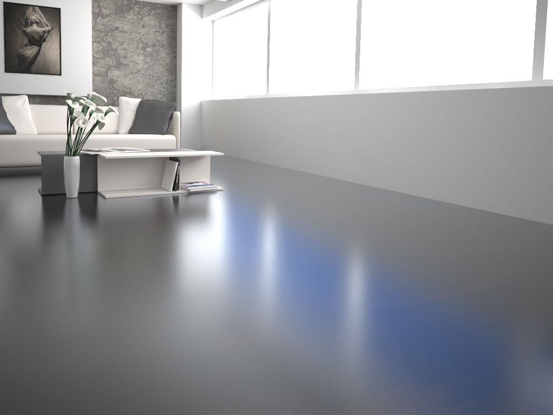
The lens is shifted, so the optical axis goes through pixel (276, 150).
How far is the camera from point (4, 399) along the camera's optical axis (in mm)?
1075

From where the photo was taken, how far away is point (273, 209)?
10.7 feet

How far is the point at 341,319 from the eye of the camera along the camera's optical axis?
5.05 ft

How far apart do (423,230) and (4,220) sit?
2.45 m

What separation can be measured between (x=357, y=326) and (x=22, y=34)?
7.07 m

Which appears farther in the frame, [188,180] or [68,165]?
[188,180]

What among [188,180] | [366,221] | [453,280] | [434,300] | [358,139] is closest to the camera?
[434,300]

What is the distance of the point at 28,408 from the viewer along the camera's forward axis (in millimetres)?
1043

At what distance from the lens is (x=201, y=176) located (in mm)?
4253

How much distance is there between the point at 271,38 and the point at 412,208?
3.86 m

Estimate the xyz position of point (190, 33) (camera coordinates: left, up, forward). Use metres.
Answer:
(1.48, 2.00, 8.15)

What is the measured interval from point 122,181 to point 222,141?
372 centimetres

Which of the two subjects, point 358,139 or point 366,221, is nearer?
point 366,221

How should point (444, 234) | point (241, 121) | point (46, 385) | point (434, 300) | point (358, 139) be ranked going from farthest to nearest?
point (241, 121), point (358, 139), point (444, 234), point (434, 300), point (46, 385)

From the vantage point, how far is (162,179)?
4.00 metres

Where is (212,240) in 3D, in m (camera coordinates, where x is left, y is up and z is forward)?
(0.33, -0.46, 2.46)

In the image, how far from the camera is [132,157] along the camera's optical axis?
3633mm

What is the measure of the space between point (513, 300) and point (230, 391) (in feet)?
3.76

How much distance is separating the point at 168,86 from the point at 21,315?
7.08 metres

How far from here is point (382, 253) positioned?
2.29 m

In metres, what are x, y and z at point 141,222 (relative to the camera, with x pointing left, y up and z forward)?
(0.80, -0.43, 2.82)

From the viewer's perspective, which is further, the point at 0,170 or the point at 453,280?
the point at 0,170

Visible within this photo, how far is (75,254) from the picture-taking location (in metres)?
2.17
